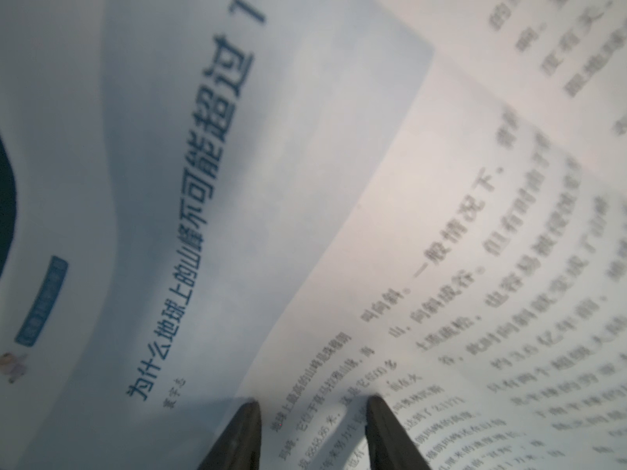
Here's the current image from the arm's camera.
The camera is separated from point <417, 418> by 9.3 cm.
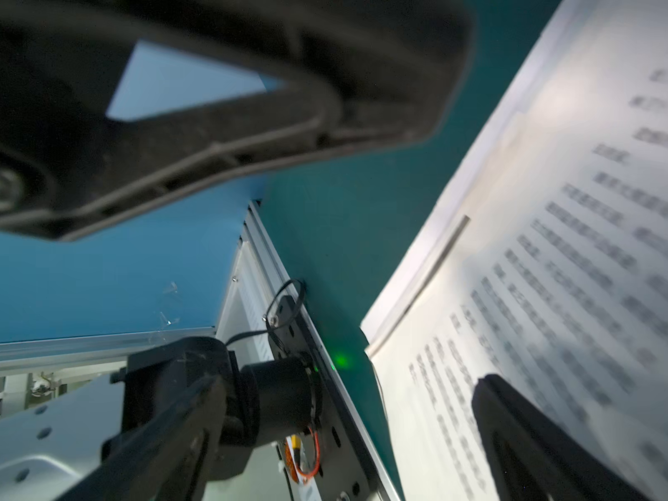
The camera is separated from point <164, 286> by 52.2 cm.
